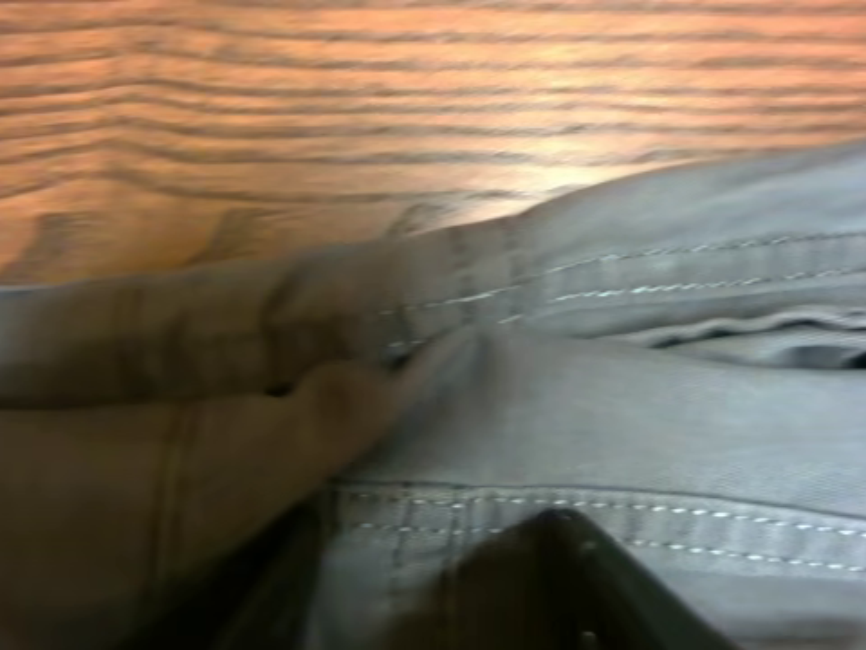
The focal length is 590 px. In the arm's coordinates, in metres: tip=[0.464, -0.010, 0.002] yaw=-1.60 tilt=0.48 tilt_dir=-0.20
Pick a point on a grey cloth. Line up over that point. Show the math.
Grey cloth: pixel (691, 354)
Going straight down, the gripper lands at: (433, 534)
Error right in the picture ≈ 0.043 m
Error up in the picture ≈ 0.030 m
Picture right, in the arm's axes = (cos(yaw), sin(yaw)) = (cos(-1.60), sin(-1.60)) = (-0.029, -1.000)
Picture up, in the arm's axes = (-sin(yaw), cos(yaw)) = (1.000, -0.029)
Move = error right × picture right + error up × picture up = 0.043 × (-0.029, -1.000) + 0.030 × (1.000, -0.029) = (0.029, -0.044) m
New position = tip + move = (0.464, -0.010) + (0.029, -0.044) = (0.493, -0.054) m
Distance to move = √(0.029² + (-0.044)²) = 0.053 m
Lined up to begin with (within 0.02 m)? 0.053 ≥ 0.02, so no
